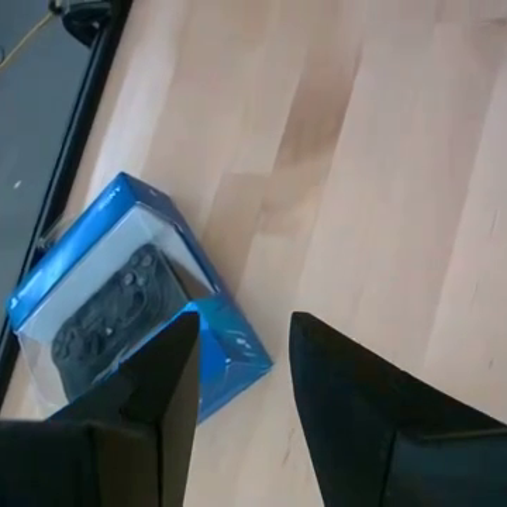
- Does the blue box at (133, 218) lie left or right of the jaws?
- left
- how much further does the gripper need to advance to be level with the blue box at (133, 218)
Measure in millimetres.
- 251 millimetres
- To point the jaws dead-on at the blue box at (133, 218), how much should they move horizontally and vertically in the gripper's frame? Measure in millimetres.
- left 65 millimetres / down 38 millimetres
